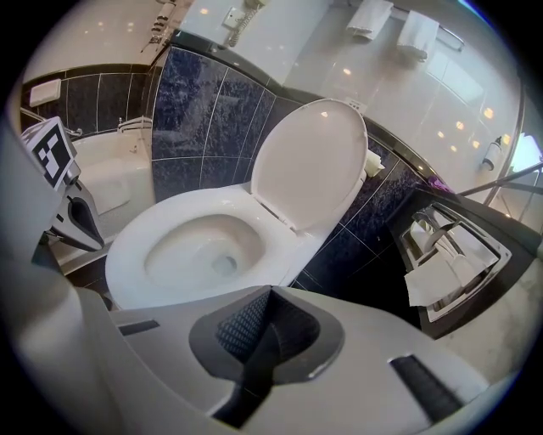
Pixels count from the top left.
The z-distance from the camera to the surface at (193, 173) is 55.0 centimetres.
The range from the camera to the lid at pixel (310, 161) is 38.5 centimetres.
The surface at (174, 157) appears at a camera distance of 42.6 centimetres.
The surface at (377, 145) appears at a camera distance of 39.9 centimetres.
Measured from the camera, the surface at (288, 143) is 40.3 centimetres away.
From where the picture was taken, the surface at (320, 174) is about 37.6 centimetres away.
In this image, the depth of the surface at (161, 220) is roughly 28.7 centimetres.
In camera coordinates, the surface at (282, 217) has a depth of 43.6 centimetres.
